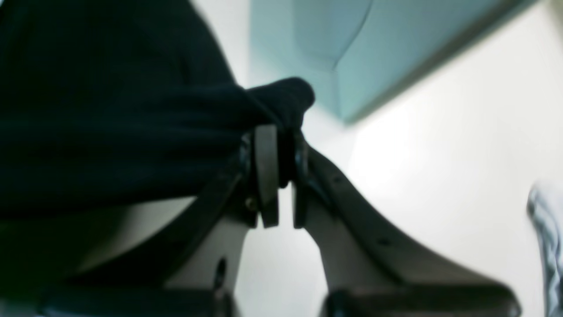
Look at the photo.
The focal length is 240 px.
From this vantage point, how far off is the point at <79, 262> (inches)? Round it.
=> 7 in.
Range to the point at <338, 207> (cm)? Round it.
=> 7 cm.
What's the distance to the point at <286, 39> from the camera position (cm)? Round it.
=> 33 cm.
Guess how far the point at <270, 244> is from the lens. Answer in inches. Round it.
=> 10 in.
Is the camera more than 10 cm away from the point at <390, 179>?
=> Yes.
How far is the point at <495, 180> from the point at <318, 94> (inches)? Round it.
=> 12 in.
